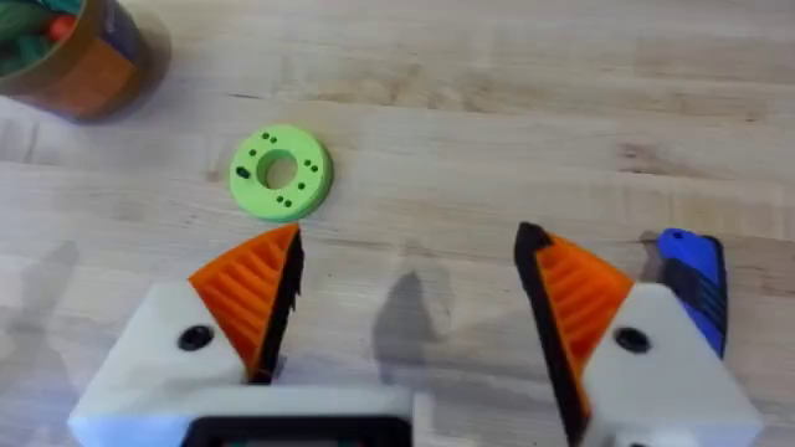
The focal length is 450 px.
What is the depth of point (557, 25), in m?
0.425
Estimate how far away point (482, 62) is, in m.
0.424
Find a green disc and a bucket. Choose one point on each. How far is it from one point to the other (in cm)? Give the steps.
Green disc: at (280, 142), depth ≈ 40.5 cm
Bucket: at (81, 82), depth ≈ 39.3 cm
Gap across the image ≈ 17.7 cm
Depth gap = 40.5 − 39.3 = 1.2 cm
Distance = √(gap across the image² + depth gap²) = √(17.7² + 1.2²) = 17.7 cm
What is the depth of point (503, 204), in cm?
39.0
